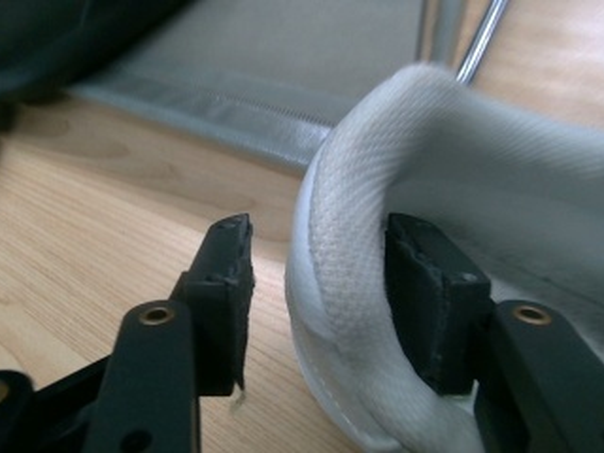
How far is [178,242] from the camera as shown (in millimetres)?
188

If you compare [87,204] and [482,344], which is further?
[87,204]

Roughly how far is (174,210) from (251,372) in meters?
0.086

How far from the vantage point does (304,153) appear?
19.2cm

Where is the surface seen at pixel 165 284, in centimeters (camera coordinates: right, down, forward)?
(-6.1, 2.6, 18.0)

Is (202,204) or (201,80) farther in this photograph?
(201,80)

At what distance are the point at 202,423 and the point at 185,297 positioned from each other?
0.326 feet

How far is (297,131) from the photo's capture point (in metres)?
0.199

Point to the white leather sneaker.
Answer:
(491, 218)

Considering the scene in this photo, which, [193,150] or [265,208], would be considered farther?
[193,150]

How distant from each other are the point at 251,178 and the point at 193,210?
0.032 meters

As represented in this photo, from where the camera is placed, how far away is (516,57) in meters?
0.201

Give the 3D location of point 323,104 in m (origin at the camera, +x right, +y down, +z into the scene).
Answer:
(0.011, -0.060, 0.204)

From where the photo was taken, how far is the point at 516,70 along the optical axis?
0.649 ft

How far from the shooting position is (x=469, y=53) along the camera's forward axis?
0.204 metres

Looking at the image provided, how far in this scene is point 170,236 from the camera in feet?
0.623

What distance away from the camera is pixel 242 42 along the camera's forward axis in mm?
235

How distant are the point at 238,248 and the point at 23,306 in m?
0.158
